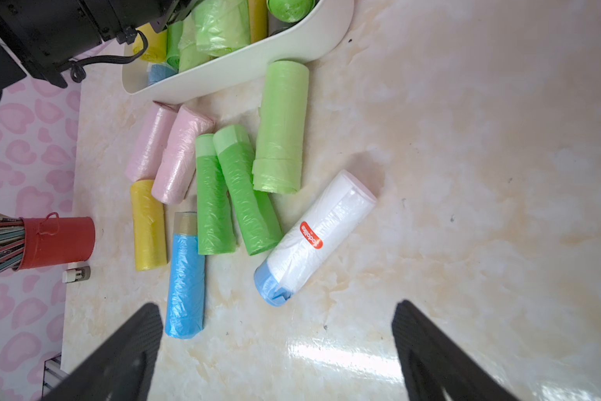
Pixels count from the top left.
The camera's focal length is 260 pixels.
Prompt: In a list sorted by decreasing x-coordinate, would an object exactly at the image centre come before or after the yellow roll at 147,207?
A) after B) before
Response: B

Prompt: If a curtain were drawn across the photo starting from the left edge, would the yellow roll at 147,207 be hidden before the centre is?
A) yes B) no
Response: A

